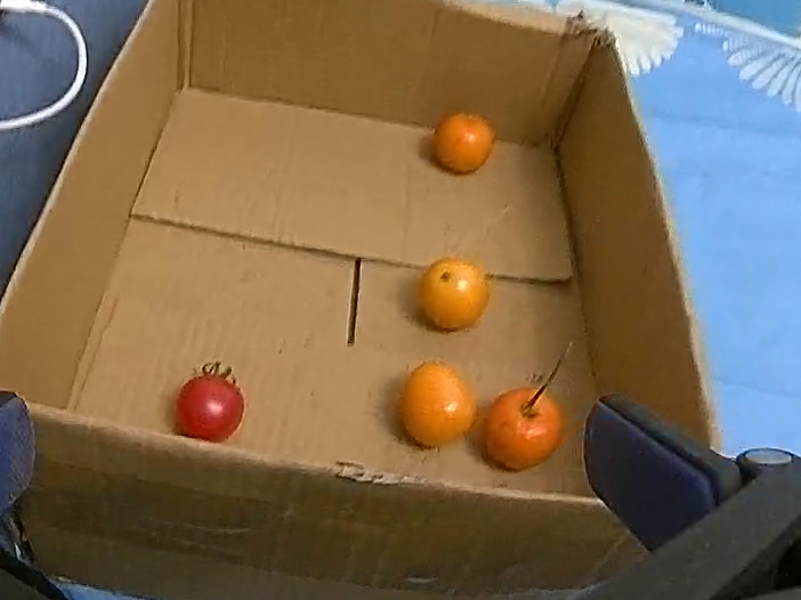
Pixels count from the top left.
(1) Give me the width of the orange at (436, 399), please. No need to be exact.
Solution: 0.03 m
(2) Which sits further from the lens, the cardboard box or the small red fruit at (208, 410)?
Solution: The cardboard box
